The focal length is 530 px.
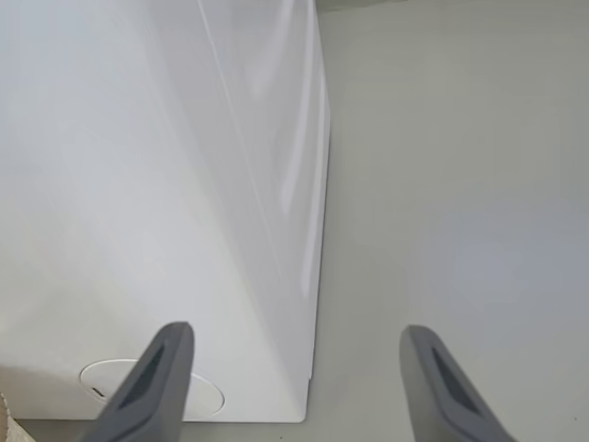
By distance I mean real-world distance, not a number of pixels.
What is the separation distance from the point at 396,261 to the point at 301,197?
14.1 cm

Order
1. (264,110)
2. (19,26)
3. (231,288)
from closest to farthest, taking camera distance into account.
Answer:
1. (19,26)
2. (231,288)
3. (264,110)

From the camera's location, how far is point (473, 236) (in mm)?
521

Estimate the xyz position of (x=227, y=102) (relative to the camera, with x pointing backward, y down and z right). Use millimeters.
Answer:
(-245, -55, -30)

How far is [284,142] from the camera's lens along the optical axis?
37.2cm

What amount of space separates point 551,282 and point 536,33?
42.1 cm

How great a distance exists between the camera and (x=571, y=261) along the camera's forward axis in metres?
0.480

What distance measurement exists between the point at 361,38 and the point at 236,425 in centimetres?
60.5

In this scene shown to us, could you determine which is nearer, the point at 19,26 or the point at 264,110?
the point at 19,26

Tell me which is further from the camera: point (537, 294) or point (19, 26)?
point (537, 294)

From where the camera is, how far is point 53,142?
20.6cm

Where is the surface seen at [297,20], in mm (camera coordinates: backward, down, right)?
(-454, -171, 4)

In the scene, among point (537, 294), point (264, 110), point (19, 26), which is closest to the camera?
point (19, 26)

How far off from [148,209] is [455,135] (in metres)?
0.479

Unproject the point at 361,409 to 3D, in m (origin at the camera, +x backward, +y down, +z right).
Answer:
(-0.424, 0.157, 0.057)

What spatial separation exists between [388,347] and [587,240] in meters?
0.218

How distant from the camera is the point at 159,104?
19.0 centimetres

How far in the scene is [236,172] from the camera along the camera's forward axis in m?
0.253

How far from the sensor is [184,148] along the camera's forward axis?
0.205 m

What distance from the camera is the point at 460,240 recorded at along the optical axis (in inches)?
20.56

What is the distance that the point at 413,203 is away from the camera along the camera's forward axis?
22.25 inches

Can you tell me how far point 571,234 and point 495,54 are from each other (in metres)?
0.320

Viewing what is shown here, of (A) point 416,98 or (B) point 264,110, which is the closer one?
(B) point 264,110
